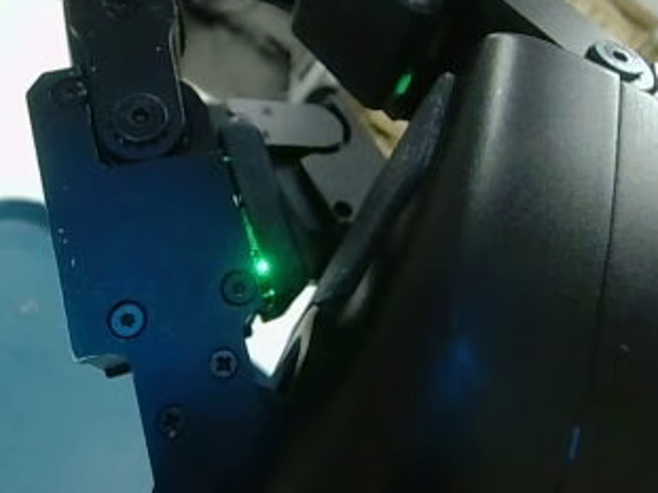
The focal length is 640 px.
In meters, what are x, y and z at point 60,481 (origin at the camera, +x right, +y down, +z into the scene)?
(-0.091, 0.079, 0.217)

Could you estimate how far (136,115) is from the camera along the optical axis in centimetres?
7.5

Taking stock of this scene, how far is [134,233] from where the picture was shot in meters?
0.07

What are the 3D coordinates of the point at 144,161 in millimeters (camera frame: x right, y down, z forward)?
(-22, -10, 74)

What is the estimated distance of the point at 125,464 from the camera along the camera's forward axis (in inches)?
9.35

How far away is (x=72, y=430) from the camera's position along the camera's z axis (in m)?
0.23

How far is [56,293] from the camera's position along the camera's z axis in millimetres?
273

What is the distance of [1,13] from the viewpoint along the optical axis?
42.7 cm

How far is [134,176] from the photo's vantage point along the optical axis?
0.243 ft

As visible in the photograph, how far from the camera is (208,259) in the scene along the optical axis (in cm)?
7.4

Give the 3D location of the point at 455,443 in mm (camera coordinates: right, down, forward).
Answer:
(10, 16, 56)

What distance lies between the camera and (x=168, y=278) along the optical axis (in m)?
0.07
